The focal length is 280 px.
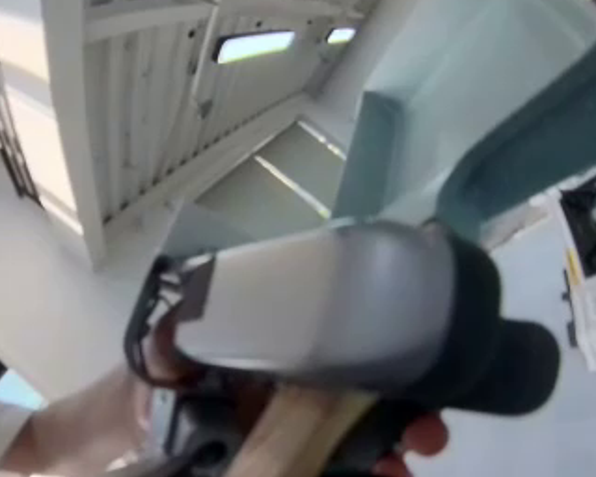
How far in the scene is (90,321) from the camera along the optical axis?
1999 mm

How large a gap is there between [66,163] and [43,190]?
2.105ft

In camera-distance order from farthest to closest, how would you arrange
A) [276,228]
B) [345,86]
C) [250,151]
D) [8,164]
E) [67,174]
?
[345,86]
[250,151]
[276,228]
[8,164]
[67,174]

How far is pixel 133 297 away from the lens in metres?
2.328

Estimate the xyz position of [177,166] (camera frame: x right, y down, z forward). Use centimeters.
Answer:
(-142.0, -93.4, 331.0)

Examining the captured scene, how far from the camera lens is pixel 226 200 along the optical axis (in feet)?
12.212

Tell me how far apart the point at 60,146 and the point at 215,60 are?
4.161ft

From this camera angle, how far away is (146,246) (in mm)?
2668

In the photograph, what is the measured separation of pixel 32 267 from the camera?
1.929 meters

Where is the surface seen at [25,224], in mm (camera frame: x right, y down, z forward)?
(-2675, -336, 2078)

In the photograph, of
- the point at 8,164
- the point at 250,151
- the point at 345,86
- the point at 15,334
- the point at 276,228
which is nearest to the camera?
the point at 15,334

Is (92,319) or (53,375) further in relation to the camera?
(92,319)

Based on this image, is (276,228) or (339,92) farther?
(339,92)

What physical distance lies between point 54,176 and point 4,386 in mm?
1942

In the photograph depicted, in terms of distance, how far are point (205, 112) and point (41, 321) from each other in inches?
91.01

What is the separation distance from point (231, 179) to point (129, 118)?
206.8cm

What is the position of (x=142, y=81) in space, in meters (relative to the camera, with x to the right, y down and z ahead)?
(-1.052, -1.220, 1.840)

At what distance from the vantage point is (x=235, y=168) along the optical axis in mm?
4156

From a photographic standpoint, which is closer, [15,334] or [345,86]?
[15,334]

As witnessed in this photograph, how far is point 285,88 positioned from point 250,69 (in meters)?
1.758

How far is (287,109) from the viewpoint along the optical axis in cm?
542.7

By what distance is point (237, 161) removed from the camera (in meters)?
4.078

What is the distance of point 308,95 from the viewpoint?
6.129 meters
